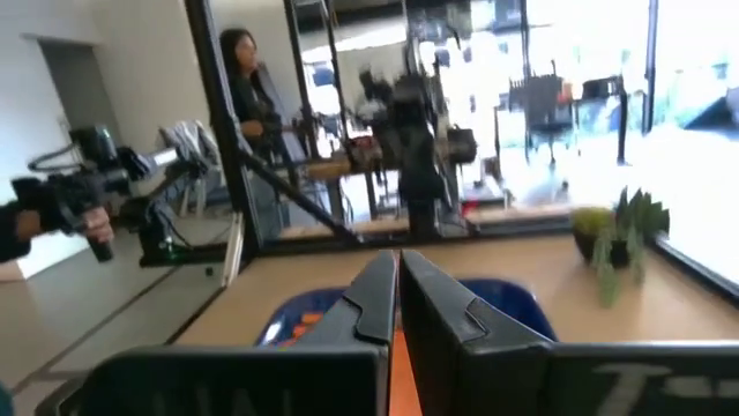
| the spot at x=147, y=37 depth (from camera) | 365 cm |
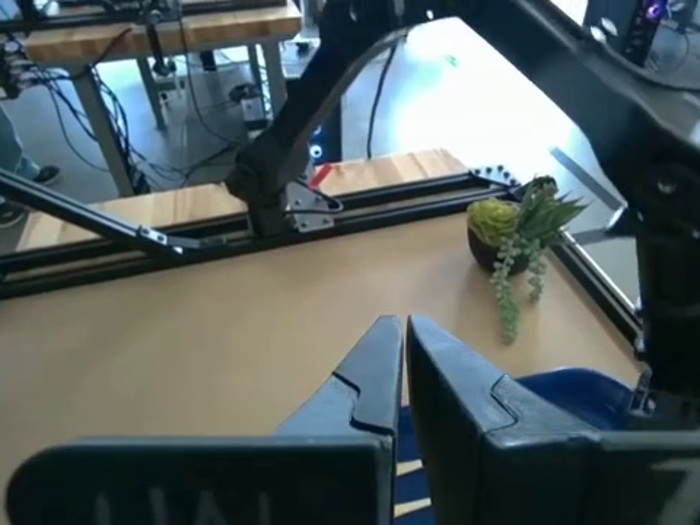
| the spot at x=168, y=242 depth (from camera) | 67 cm |
